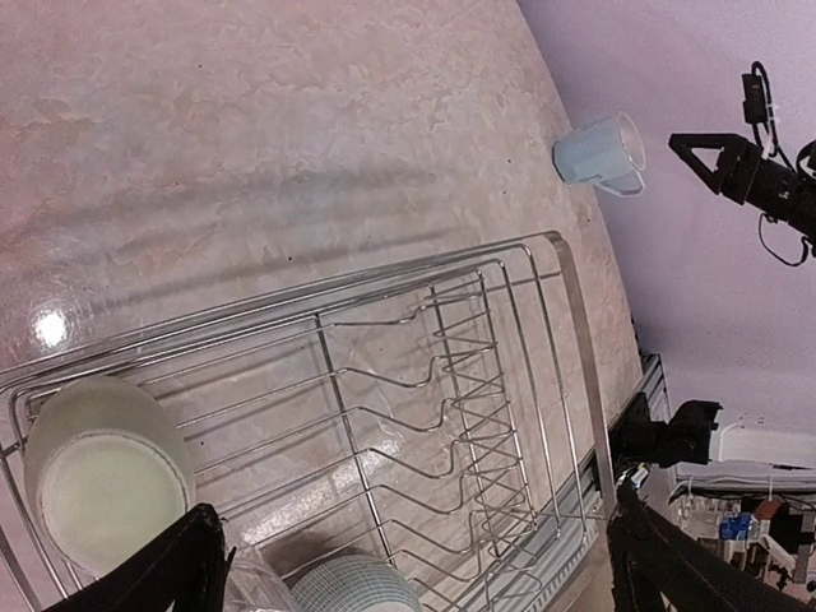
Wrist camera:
Query: Which way should I jog the tool to line it up with the rack at x=384, y=411, left or right?
Result: Left.
Query: How far left/right, up/down and in/out from the fingertips is the bowl at x=355, y=583? No need to be exact.
Result: 0.04 metres to the left, 0.19 metres down and 0.09 metres forward.
Query: I need the approach-axis distance from the fingertips to the rack at x=384, y=411. No need to be exact.
Result: About 0.22 metres.
